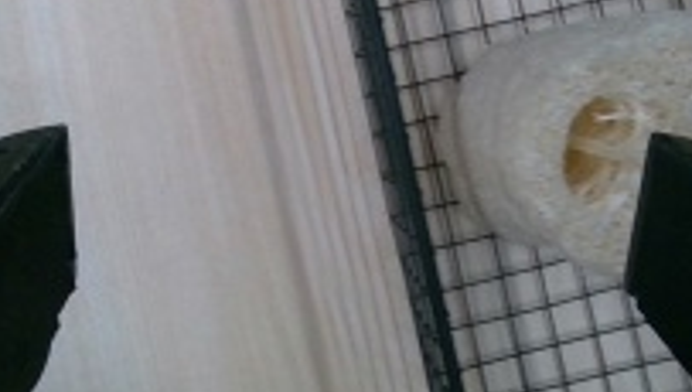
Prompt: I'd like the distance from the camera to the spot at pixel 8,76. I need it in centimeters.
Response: 23.3 centimetres.

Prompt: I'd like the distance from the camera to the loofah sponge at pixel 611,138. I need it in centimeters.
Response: 16.9 centimetres.

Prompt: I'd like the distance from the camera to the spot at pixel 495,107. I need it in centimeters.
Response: 18.8 centimetres.

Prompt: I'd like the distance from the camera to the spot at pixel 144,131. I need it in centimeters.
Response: 23.8 centimetres.

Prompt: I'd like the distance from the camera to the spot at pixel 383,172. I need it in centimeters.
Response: 24.4 centimetres.

